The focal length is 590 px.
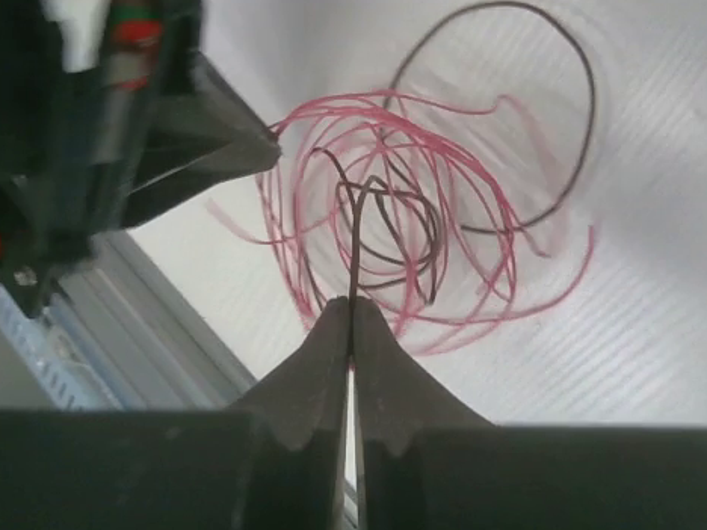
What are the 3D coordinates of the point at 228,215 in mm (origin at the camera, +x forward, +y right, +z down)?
(315, -66, -28)

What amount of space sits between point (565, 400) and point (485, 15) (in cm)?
15.8

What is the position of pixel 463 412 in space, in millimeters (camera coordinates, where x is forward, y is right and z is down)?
(82, 15, 20)

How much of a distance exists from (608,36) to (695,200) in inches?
2.62

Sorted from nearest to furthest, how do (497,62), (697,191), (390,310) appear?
(697,191)
(497,62)
(390,310)

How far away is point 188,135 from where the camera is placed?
209mm

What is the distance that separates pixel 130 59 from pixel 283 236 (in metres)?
0.162

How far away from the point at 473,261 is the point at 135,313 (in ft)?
0.743

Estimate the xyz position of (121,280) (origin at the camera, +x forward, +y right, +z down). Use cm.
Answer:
(37.2, -14.6, 0.9)

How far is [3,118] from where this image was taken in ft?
0.469

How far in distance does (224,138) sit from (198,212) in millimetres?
109

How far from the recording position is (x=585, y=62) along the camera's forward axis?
0.705 feet

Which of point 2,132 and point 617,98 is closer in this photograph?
point 2,132

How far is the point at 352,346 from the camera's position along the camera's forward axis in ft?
0.367

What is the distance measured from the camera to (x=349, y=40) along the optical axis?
0.261m

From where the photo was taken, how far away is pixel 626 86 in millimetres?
209

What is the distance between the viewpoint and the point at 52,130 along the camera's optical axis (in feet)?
0.496

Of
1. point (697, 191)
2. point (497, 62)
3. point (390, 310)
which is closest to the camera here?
point (697, 191)

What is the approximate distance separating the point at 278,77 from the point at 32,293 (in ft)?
0.832

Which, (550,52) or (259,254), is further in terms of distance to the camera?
(259,254)

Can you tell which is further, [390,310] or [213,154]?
[390,310]

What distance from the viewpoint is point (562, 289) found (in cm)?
23.2

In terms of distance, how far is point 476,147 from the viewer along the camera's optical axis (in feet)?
0.788
